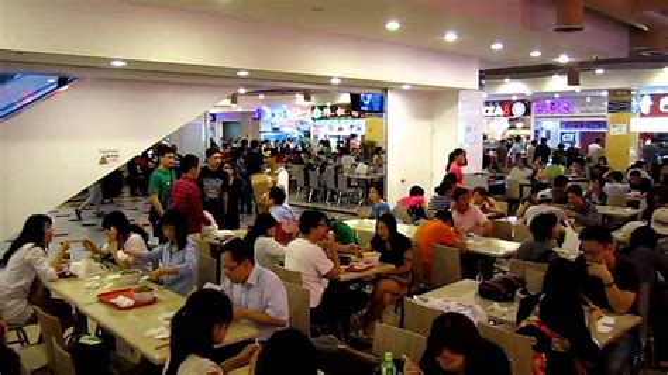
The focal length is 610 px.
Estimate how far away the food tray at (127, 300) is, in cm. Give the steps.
Endpoints: (98, 300), (154, 291)
Physical size ≈ 35.6 cm
Size in pixels = √((154 - 98)² + (300 - 291)²) = 57 px
Depth = focal length × physical size / size in pixels = 610 × 35.6 / 57 = 381.0 cm
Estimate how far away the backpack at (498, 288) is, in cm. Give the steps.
Endpoints: (478, 287), (524, 287)
Physical size ≈ 30.1 cm
Size in pixels = 524 - 478 = 46 px
Depth = focal length × physical size / size in pixels = 610 × 30.1 / 46 = 399.2 cm
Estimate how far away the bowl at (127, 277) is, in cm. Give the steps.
Endpoints: (117, 278), (140, 278)
Physical size ≈ 16.3 cm
Size in pixels = 140 - 117 = 23 px
Depth = focal length × physical size / size in pixels = 610 × 16.3 / 23 = 432.3 cm
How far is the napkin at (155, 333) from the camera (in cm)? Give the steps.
Endpoints: (145, 332), (170, 332)
Physical size ≈ 13.1 cm
Size in pixels = 170 - 145 = 25 px
Depth = focal length × physical size / size in pixels = 610 × 13.1 / 25 = 319.6 cm
